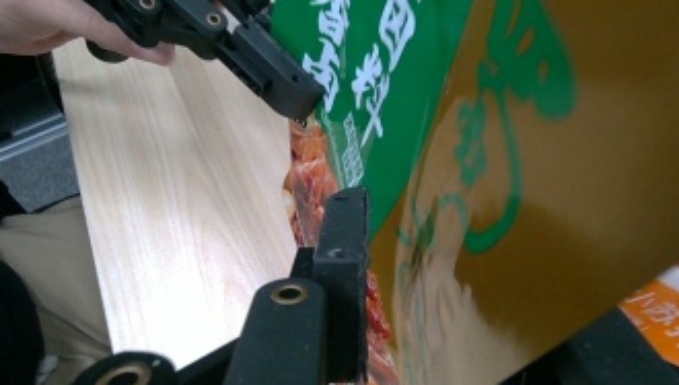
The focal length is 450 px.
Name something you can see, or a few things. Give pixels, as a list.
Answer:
- bag [546, 128]

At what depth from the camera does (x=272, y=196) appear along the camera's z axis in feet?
0.908

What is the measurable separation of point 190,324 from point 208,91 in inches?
6.62

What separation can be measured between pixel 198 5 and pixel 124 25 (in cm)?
2.7

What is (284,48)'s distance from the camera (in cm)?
18.2

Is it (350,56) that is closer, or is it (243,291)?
(350,56)

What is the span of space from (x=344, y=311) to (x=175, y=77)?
0.312 m

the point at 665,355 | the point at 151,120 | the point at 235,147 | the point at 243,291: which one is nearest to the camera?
the point at 665,355

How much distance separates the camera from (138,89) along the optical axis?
1.119 ft

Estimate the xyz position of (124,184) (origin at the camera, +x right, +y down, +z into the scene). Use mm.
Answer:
(-140, -5, 298)

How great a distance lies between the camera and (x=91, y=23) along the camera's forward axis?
0.607ft

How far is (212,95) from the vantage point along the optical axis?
1.071 feet

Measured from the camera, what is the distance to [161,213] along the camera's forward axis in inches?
11.11

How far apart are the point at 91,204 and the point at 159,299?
0.286ft

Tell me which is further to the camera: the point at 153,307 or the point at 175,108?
the point at 175,108

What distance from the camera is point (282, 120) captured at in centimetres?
30.5

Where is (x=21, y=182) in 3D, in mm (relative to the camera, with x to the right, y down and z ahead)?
(-792, -26, 1149)

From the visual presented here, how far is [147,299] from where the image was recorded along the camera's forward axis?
0.835 feet
